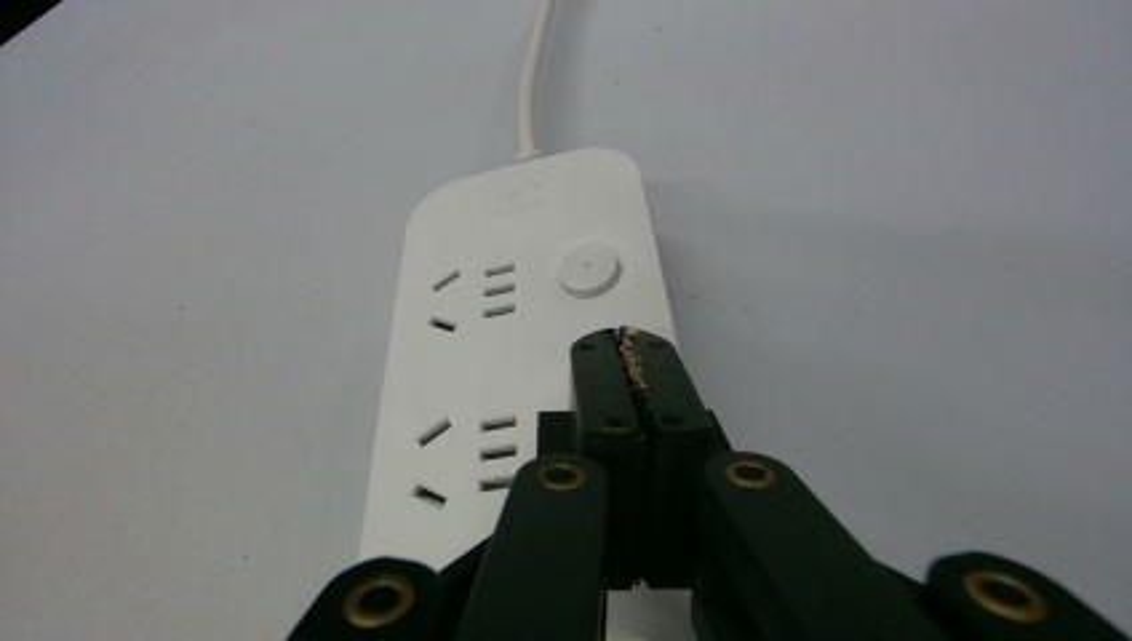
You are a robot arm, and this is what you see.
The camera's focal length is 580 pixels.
(1) need width of the round button
Measure in metres.
Solution: About 0.014 m across.
